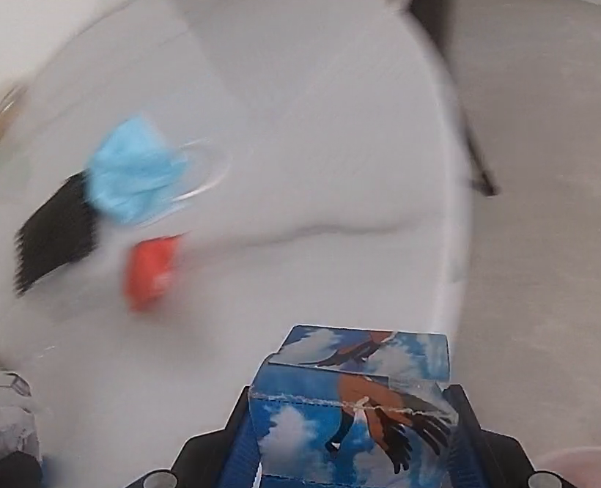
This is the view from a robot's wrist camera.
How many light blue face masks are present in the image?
One face mask.
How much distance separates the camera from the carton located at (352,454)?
About 3.7 inches from the camera.
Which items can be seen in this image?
A box with a sky and bird design, a light blue face mask, a black item, a small red item and a white table are visible.
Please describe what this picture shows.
A gripper holds a small box printed with a blue sky, clouds and a bird over a white table on which a light blue face mask, a black item and a small red item are lying.
